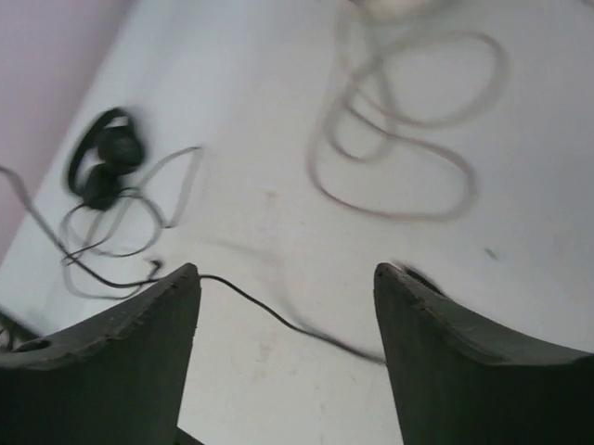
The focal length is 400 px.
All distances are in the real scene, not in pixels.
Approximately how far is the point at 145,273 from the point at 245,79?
299 mm

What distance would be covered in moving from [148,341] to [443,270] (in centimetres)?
30.4

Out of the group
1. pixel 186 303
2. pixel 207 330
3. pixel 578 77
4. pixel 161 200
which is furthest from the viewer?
pixel 161 200

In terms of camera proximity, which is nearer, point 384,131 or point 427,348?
point 427,348

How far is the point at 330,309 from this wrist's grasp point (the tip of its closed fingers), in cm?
24.7

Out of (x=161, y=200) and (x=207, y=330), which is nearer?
(x=207, y=330)

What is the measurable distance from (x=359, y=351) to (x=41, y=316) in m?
0.486

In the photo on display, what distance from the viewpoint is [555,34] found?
383mm

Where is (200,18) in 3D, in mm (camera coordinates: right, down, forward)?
(-163, -347, 669)

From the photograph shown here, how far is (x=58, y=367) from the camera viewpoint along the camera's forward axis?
0.060 metres

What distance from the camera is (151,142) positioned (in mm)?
607

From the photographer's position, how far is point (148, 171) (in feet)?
1.913

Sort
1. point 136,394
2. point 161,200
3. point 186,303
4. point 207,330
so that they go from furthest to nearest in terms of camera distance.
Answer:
point 161,200, point 207,330, point 186,303, point 136,394

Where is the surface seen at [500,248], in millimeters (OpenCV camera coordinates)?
(171, 22, 337)

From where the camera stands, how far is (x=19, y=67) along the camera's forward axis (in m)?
0.716

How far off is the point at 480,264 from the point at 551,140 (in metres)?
0.127

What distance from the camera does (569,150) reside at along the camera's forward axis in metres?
0.341

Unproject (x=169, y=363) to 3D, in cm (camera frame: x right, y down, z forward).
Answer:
(-3.6, 4.0, 11.2)

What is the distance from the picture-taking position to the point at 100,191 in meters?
0.554

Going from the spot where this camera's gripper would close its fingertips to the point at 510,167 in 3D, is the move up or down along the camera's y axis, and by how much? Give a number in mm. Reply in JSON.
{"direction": "up", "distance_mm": 67}

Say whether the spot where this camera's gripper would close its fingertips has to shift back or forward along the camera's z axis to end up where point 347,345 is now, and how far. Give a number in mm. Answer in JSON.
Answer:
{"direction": "forward", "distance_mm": 216}

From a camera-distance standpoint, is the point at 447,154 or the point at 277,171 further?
the point at 277,171

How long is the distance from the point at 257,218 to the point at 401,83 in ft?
0.719

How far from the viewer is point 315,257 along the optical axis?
412mm

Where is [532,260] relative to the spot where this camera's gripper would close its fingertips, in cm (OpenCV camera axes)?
(19.4, 1.3, 17.5)

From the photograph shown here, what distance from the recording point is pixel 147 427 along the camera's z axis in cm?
9.5

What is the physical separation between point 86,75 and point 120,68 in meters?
0.141
